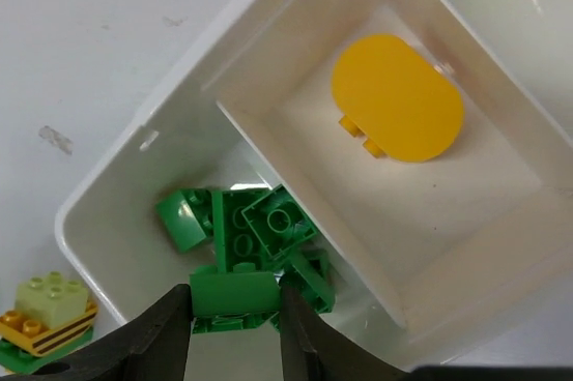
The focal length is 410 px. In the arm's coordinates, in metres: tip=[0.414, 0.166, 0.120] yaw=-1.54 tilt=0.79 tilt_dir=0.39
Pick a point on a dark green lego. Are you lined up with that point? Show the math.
Dark green lego: pixel (233, 289)
Where the gripper would land if lowered vertically: (234, 295)
Gap right in the picture ≈ 0.001 m
Gap up in the picture ≈ 0.004 m
Picture right, in the arm's axes = (cos(yaw), sin(yaw)) = (cos(-1.54), sin(-1.54)) = (0.031, -1.000)
Picture up, in the arm's axes = (-sin(yaw), cos(yaw)) = (1.000, 0.031)
Move = gap right * picture right + gap up * picture up = 0.001 * (0.031, -1.000) + 0.004 * (1.000, 0.031) = (0.004, -0.001) m
New position = tip + move = (0.414, 0.166) + (0.004, -0.001) = (0.418, 0.165) m
Length of the move = sqrt(0.004^2 + (-0.001)^2) = 0.004 m
Lined up (within 0.02 m)? 0.004 < 0.02, so yes
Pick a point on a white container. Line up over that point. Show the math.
White container: pixel (114, 169)
Where the gripper would land if lowered vertically: (234, 295)
Gap right in the picture ≈ -0.062 m
Gap up in the picture ≈ 0.047 m
Picture right, in the arm's axes = (cos(yaw), sin(yaw)) = (cos(-1.54), sin(-1.54)) = (0.031, -1.000)
Picture up, in the arm's axes = (-sin(yaw), cos(yaw)) = (1.000, 0.031)
Move = gap right * picture right + gap up * picture up = -0.062 * (0.031, -1.000) + 0.047 * (1.000, 0.031) = (0.045, 0.063) m
New position = tip + move = (0.414, 0.166) + (0.045, 0.063) = (0.459, 0.229) m
Length of the move = sqrt(0.045^2 + 0.063^2) = 0.077 m
Lined up before the move (within 0.02 m)? 0.077 >= 0.02, so no
